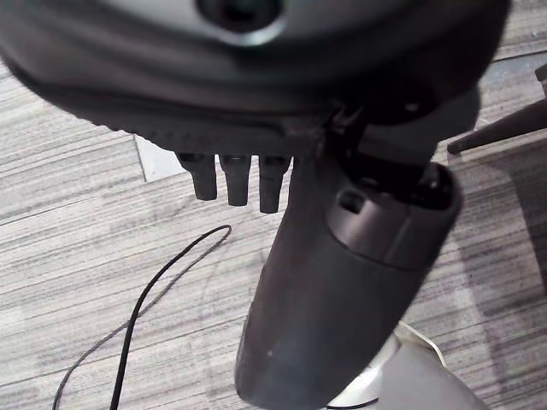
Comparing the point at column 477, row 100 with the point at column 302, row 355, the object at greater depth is the point at column 302, row 355.
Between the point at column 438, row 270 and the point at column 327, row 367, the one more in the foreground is the point at column 327, row 367.
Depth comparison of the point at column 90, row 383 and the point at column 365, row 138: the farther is the point at column 90, row 383.
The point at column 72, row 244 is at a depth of 499 millimetres.
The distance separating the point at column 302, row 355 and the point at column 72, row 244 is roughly 581 millimetres.
